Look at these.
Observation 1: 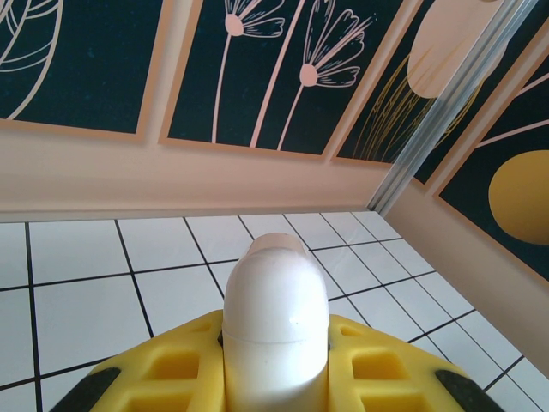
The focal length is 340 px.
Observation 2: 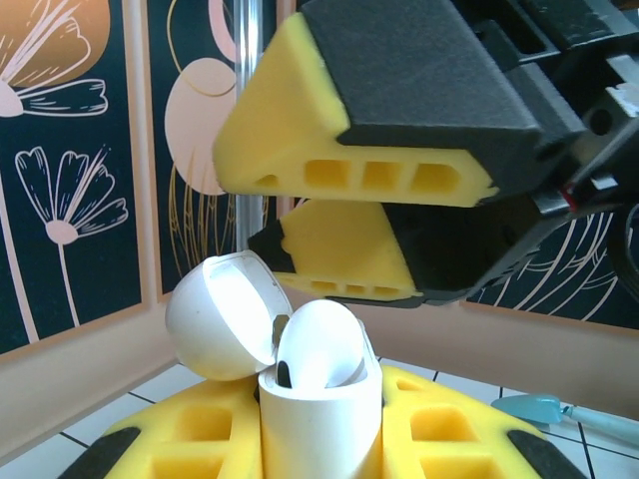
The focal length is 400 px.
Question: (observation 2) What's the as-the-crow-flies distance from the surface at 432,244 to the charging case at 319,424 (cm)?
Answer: It comes to 10.5 cm.

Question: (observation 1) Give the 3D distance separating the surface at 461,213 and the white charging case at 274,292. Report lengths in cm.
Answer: They're about 78.2 cm apart.

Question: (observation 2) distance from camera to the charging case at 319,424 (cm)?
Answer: The camera is 5.9 cm from the charging case at 319,424.

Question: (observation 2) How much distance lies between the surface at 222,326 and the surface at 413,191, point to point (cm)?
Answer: 5.1 cm or so.

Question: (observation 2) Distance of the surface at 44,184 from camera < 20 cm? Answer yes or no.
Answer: no

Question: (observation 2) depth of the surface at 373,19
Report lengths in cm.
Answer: 8.3 cm.

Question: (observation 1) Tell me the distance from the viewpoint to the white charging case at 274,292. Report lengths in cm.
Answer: I'd estimate 6.6 cm.

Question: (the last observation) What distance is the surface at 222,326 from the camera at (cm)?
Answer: 6.3 cm or so.

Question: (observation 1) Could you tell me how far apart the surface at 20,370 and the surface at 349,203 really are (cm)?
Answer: About 69.6 cm, straight-line.

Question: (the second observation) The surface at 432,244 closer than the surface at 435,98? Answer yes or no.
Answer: no

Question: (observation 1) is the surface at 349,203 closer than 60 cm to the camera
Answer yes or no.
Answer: no

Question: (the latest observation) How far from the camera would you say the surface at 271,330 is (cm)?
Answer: The camera is 6.9 cm from the surface at 271,330.

